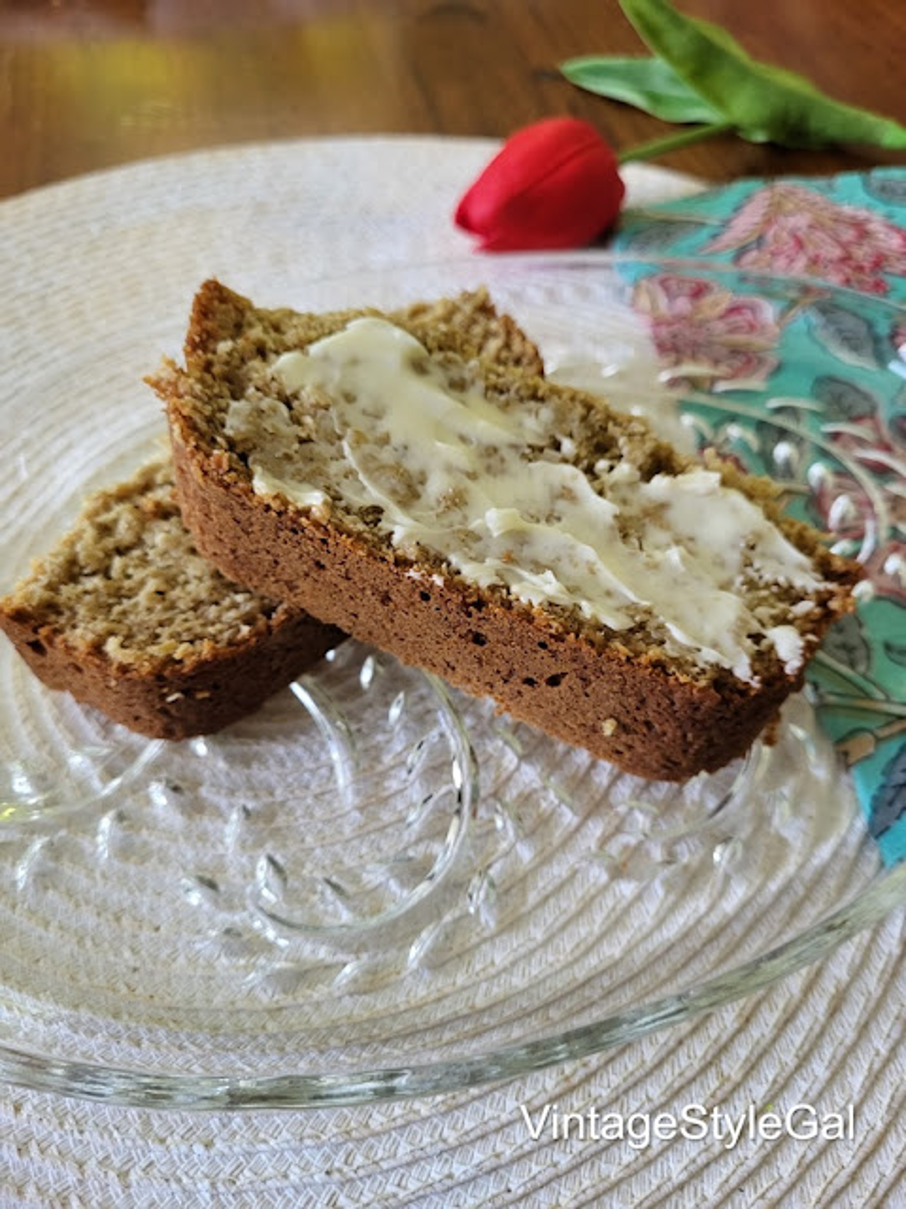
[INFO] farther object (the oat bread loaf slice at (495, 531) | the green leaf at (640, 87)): the green leaf
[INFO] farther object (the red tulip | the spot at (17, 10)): the spot at (17, 10)
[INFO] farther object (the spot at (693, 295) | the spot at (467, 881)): the spot at (693, 295)
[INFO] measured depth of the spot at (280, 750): 30.4 cm
